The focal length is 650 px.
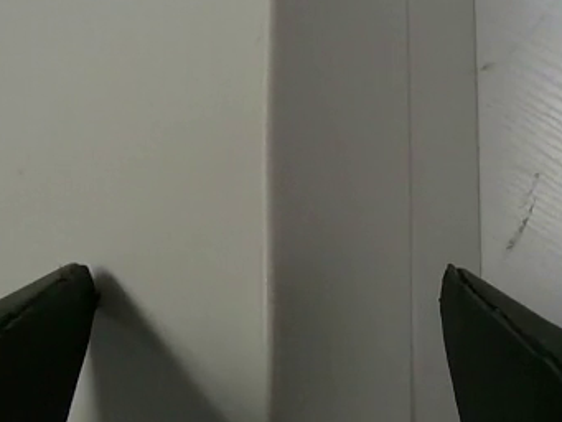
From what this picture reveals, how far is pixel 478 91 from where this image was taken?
0.262m

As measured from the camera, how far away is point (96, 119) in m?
0.149

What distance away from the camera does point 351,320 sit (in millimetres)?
148

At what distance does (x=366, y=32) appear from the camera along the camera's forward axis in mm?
165

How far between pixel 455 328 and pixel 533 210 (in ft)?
0.424

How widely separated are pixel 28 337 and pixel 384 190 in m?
0.095

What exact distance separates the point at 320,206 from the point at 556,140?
0.483ft

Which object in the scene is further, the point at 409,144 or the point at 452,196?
the point at 452,196

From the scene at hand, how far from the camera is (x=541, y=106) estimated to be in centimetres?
24.9

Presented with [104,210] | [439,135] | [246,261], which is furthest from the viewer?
[439,135]

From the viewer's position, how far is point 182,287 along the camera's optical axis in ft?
0.432

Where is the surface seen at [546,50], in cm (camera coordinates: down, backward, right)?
(-6.3, -25.0, 10.4)

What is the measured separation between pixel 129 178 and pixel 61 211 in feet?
0.072

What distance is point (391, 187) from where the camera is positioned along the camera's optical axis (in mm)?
174

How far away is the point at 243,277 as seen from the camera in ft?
0.407

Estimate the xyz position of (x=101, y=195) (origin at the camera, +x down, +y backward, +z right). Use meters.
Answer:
(-0.004, -0.146, -0.040)

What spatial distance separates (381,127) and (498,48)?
4.61 inches

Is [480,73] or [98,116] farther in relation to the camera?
[480,73]

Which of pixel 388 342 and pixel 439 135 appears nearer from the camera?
pixel 388 342

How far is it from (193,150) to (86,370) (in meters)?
0.055

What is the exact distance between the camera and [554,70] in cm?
24.8

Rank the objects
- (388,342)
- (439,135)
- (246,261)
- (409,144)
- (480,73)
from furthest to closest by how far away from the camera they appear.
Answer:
(480,73)
(439,135)
(409,144)
(388,342)
(246,261)

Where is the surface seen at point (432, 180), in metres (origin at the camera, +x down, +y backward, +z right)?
(-0.010, -0.205, 0.048)
